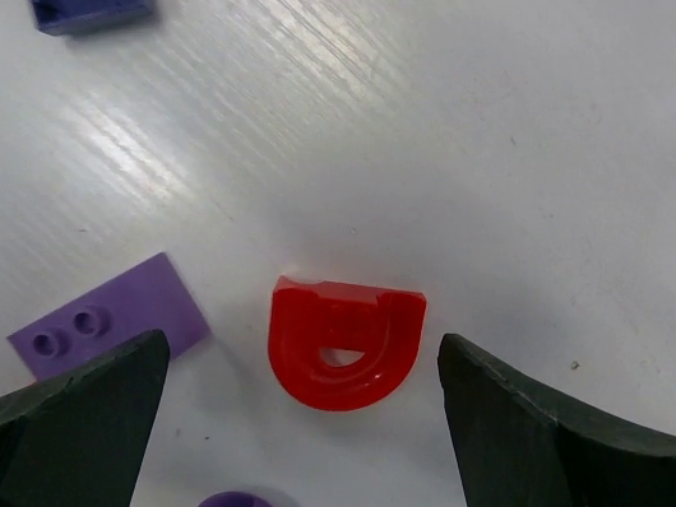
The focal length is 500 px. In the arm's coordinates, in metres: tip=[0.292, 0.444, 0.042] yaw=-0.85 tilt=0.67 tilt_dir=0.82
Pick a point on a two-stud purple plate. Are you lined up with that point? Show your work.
Two-stud purple plate: pixel (109, 325)
Spot straight below the gripper: (302, 339)
Offset right in the image ≈ -0.059 m
Offset up in the image ≈ 0.004 m
Image right, in the arm's axes = (cos(yaw), sin(yaw)) = (cos(-0.85), sin(-0.85)) = (0.660, -0.751)
Image up, in the arm's axes = (-sin(yaw), cos(yaw)) = (0.751, 0.660)
Move = offset right × image right + offset up × image up = -0.059 × (0.660, -0.751) + 0.004 × (0.751, 0.660) = (-0.036, 0.047) m
Target = tip + move = (0.292, 0.444) + (-0.036, 0.047) = (0.256, 0.491) m
Length of the move = √((-0.036)² + 0.047²) = 0.059 m
Lined up (within 0.02 m)? 0.059 ≥ 0.02, so no
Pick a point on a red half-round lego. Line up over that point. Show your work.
Red half-round lego: pixel (347, 342)
Spot straight below the gripper: (302, 339)
Offset right in the image ≈ 0.014 m
Offset up in the image ≈ -0.001 m
Image right, in the arm's axes = (cos(yaw), sin(yaw)) = (cos(-0.85), sin(-0.85)) = (0.660, -0.751)
Image up, in the arm's axes = (-sin(yaw), cos(yaw)) = (0.751, 0.660)
Move = offset right × image right + offset up × image up = 0.014 × (0.660, -0.751) + (-0.001) × (0.751, 0.660) = (0.008, -0.011) m
Target = tip + move = (0.292, 0.444) + (0.008, -0.011) = (0.300, 0.433) m
Length of the move = √(0.008² + (-0.011)²) = 0.014 m
Lined up before the move (within 0.02 m)? 0.014 < 0.02, so yes
